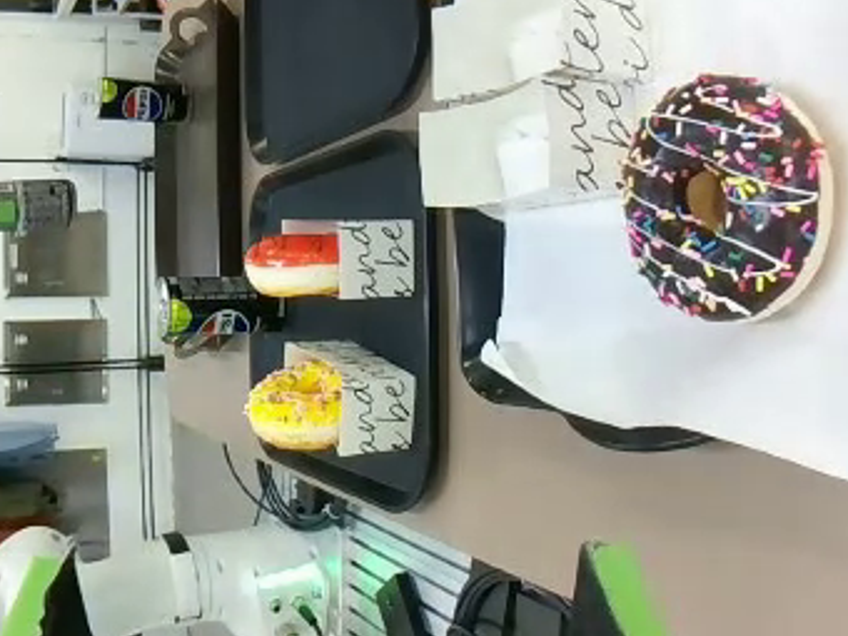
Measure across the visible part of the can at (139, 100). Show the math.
True span ≈ 10.6 cm
Edges: (100, 97), (187, 104)
Span in the image = √((187 − 100)² + (104 − 97)²) = 87 px
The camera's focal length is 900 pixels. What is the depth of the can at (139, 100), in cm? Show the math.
Distance from the camera = focal length × true span / span in the image = 900 × 10.6 / 87 = 109.7 cm
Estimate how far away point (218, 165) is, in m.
0.941
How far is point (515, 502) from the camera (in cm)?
50.9
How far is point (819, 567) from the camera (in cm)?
31.4
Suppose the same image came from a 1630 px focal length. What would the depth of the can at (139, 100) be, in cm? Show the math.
Distance from the camera = focal length × true span / span in the image = 1630 × 10.6 / 87 = 198.6 cm
